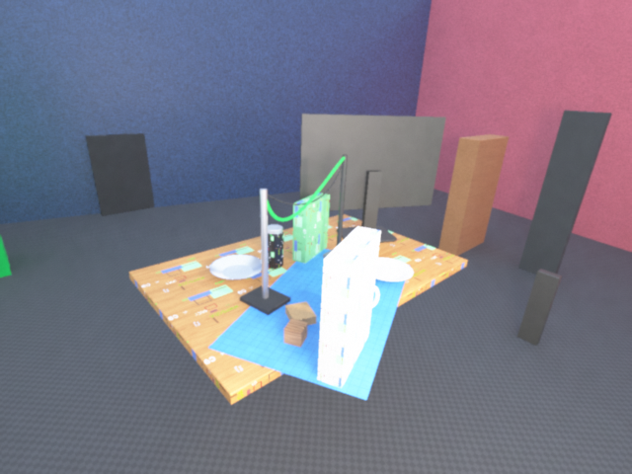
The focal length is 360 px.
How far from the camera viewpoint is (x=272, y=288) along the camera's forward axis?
41.25 inches

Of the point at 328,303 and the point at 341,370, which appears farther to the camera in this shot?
the point at 341,370

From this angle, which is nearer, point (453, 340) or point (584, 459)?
point (584, 459)

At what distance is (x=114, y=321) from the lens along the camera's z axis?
2.021 m

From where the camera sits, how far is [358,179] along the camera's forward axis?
1392 millimetres

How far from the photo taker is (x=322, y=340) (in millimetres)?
704

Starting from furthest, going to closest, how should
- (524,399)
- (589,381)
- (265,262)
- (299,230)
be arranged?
1. (589,381)
2. (524,399)
3. (299,230)
4. (265,262)

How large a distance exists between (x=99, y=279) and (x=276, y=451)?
1.805 m

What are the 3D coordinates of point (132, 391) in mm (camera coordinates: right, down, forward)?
(-809, 683, 1570)

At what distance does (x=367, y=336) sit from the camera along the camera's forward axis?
88.0 cm

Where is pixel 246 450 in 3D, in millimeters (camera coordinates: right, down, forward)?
(-262, 803, 1336)

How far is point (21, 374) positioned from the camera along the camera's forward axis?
64.29 inches

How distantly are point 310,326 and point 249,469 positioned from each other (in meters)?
0.735

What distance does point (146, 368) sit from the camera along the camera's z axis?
66.83 inches

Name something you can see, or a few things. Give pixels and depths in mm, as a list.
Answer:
- block (295, 332): 825 mm
- jar (275, 246): 1158 mm
- box (347, 303): 649 mm
- plate (236, 267): 1190 mm

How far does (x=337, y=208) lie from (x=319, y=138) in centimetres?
28.4

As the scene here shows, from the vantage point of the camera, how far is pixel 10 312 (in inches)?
81.07

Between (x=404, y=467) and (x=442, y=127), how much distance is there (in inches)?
50.93
